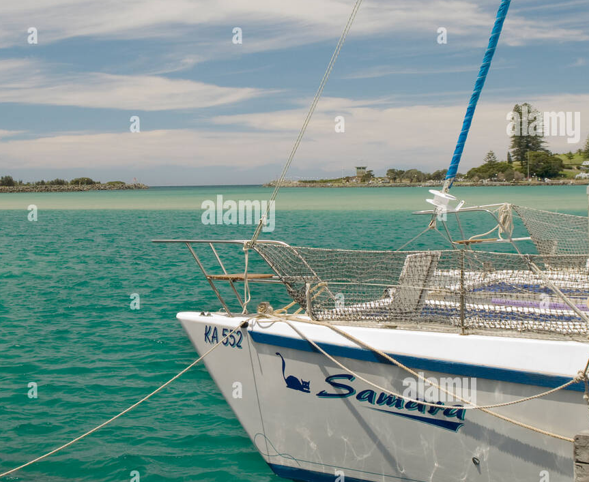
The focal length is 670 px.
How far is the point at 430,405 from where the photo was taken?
7705mm

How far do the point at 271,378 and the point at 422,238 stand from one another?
3980 cm

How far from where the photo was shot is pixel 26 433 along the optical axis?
35.1ft

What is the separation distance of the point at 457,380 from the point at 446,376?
4.9 inches

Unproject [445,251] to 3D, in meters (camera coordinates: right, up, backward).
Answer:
(1.83, -0.13, -8.39)

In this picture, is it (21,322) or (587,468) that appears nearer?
(587,468)

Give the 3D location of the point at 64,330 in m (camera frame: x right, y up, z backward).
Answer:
(-6.34, -2.47, -18.09)

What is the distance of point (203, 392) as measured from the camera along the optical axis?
42.8 feet

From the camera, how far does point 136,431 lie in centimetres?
1093

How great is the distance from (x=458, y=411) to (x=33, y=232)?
2566 inches

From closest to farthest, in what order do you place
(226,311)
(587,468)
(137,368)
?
(587,468) → (226,311) → (137,368)

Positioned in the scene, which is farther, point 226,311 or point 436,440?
point 226,311

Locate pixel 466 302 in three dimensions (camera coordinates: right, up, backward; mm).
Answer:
(2127, -766, -8571)

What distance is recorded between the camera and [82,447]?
1016 cm

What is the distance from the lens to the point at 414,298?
29.0ft

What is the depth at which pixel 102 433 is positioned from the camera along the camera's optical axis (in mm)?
10783

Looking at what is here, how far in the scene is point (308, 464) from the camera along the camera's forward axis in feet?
28.3

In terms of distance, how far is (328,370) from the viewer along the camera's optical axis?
8.16m

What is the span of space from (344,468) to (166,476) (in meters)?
2.60

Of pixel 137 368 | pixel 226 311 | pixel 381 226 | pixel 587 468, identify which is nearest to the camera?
pixel 587 468

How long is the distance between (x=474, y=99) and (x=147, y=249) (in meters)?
35.5

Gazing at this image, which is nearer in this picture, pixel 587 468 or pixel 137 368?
pixel 587 468

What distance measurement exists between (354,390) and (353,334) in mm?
664
